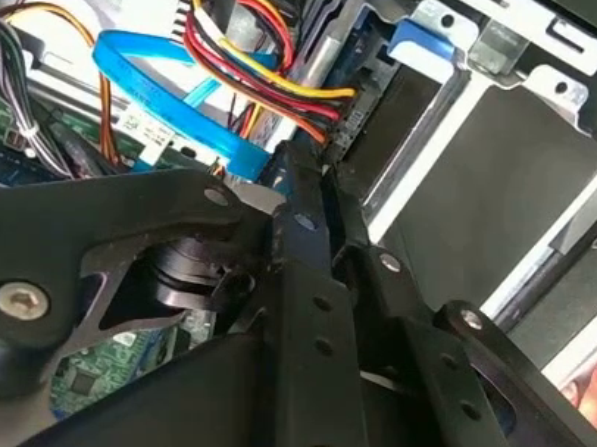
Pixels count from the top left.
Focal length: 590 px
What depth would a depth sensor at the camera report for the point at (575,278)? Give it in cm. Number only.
16
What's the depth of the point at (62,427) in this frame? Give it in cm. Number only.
6
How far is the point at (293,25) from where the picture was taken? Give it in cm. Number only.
25
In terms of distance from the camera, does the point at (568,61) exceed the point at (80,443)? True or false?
true
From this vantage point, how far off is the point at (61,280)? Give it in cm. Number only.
7
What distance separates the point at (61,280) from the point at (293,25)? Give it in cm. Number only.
20
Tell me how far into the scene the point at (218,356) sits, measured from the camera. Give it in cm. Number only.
8
